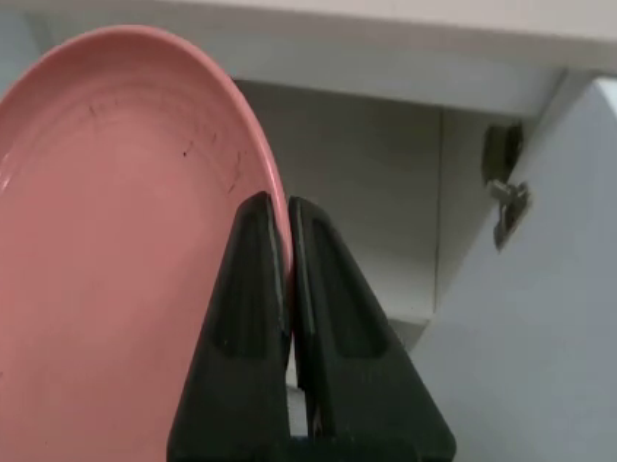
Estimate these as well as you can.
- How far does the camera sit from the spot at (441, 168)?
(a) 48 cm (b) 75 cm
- b
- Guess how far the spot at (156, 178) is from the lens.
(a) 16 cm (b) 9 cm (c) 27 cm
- a
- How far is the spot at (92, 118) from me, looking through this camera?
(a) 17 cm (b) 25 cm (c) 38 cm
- a
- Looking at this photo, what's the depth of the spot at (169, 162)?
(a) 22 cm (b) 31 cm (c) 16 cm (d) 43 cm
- c
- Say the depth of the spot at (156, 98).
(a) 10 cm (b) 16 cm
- b
